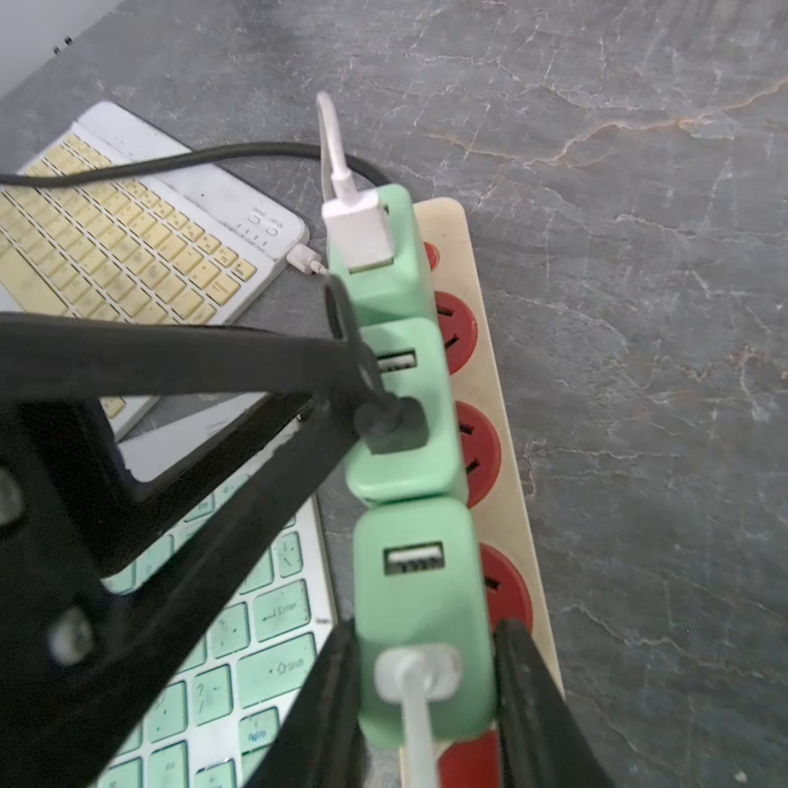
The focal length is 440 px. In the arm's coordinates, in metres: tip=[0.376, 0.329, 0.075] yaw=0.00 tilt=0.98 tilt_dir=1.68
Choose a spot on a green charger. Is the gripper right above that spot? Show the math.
Green charger: at (420, 603)
Spot straight below the gripper: (429, 643)
Gap right in the picture ≈ 0.000 m
Gap up in the picture ≈ 0.007 m
Picture right, in the arm's axes = (cos(yaw), sin(yaw)) = (cos(0.00), sin(0.00)) = (1.000, 0.000)
Picture up, in the arm's axes = (-sin(yaw), cos(yaw)) = (0.000, 1.000)
Move = gap right · picture right + gap up · picture up = 0.000 · (1.000, 0.000) + 0.007 · (0.000, 1.000) = (0.000, 0.007) m
New position = tip + move = (0.376, 0.329) + (0.000, 0.007) = (0.376, 0.336) m
Length of the move = √(0.000² + 0.007²) = 0.007 m
Lined up (within 0.02 m)? 0.007 < 0.02, so yes
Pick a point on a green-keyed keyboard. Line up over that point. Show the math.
Green-keyed keyboard: at (205, 734)
Spot straight below the gripper: (429, 643)
Gap right in the picture ≈ -0.087 m
Gap up in the picture ≈ -0.024 m
Picture right, in the arm's axes = (cos(yaw), sin(yaw)) = (cos(0.00), sin(0.00)) = (1.000, 0.000)
Picture up, in the arm's axes = (-sin(yaw), cos(yaw)) = (0.000, 1.000)
Move = gap right · picture right + gap up · picture up = -0.087 · (1.000, 0.000) + (-0.024) · (0.000, 1.000) = (-0.087, -0.024) m
New position = tip + move = (0.376, 0.329) + (-0.087, -0.024) = (0.289, 0.305) m
Length of the move = √((-0.087)² + (-0.024)²) = 0.090 m
Already lined up (within 0.02 m)? 0.090 ≥ 0.02, so no
